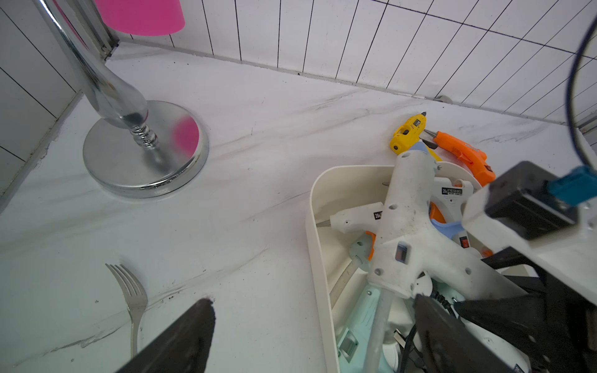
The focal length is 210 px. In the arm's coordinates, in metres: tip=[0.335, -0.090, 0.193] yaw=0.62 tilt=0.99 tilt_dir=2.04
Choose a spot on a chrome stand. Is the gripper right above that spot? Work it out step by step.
Chrome stand: pixel (106, 161)
Spot straight below the gripper: (275, 307)
Offset right in the picture ≈ -0.226 m
Offset up in the picture ≈ 0.155 m
Picture right, in the arm's axes = (cos(yaw), sin(yaw)) = (cos(0.62), sin(0.62)) = (0.814, 0.581)
Picture up, in the arm's axes = (-sin(yaw), cos(yaw)) = (-0.581, 0.814)
Move = offset right × picture right + offset up × picture up = -0.226 × (0.814, 0.581) + 0.155 × (-0.581, 0.814) = (-0.274, -0.005) m
Goal = tip + move = (0.335, -0.090) + (-0.274, -0.005) = (0.061, -0.095) m
Length of the move = √((-0.274)² + (-0.005)²) = 0.274 m
Lined up (within 0.02 m)? 0.274 ≥ 0.02, so no
